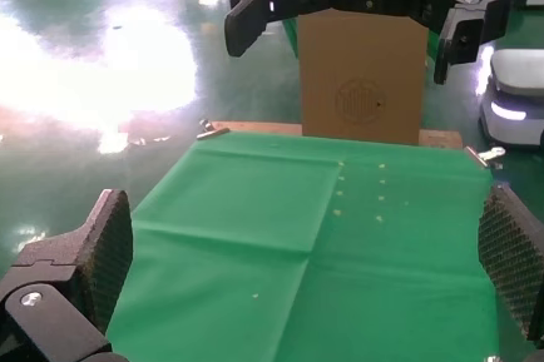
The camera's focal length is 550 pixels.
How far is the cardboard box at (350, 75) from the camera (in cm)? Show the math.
Physical span ~ 34.4 cm
Edge pixels: (300, 71), (424, 82)
Span in pixels = sqrt((424 - 300)**2 + (82 - 71)**2) = 124 px
Distance from the camera = focal length * physical span / span in pixels = 550 * 34.4 / 124 = 152.6 cm
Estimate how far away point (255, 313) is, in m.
0.704
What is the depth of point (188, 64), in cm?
292.3
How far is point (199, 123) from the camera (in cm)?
240.6
